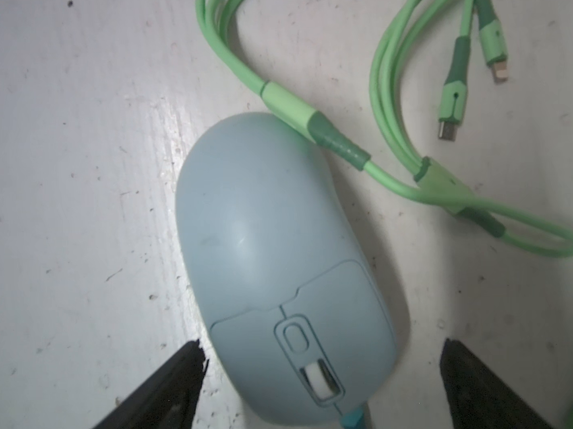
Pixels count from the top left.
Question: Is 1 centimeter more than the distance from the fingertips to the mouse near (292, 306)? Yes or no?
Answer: No.

